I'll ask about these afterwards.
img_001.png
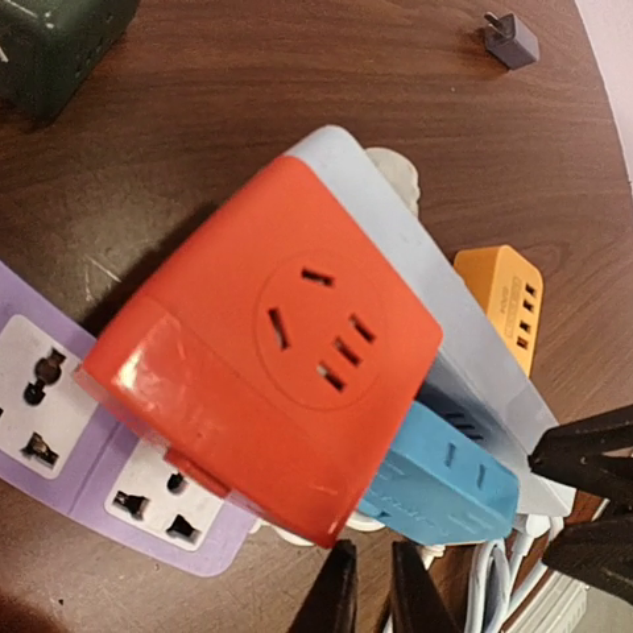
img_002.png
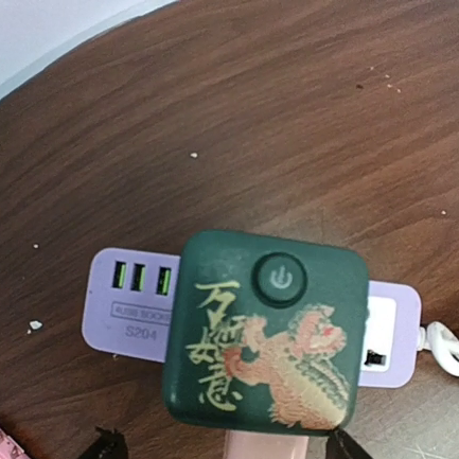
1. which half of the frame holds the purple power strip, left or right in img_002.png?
left
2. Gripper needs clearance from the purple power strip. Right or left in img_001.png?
right
